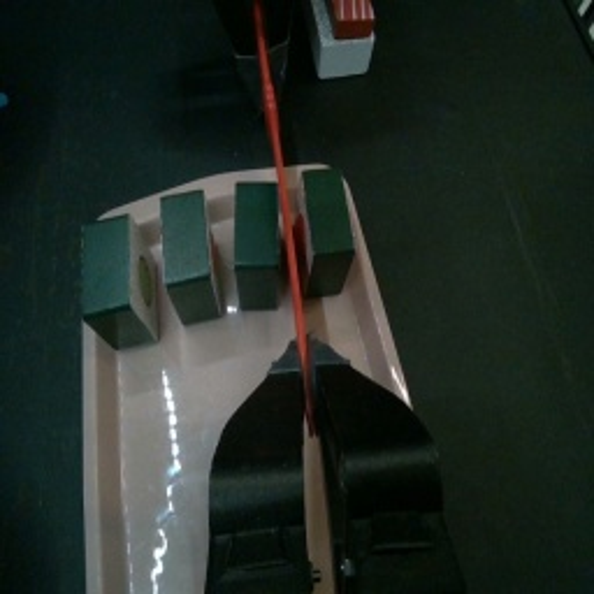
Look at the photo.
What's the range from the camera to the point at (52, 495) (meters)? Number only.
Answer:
0.167
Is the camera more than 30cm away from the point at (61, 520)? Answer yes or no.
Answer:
no
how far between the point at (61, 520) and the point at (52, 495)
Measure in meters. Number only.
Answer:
0.010
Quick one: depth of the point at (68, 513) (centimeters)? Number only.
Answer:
16.5
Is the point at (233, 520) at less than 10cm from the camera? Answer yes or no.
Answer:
yes
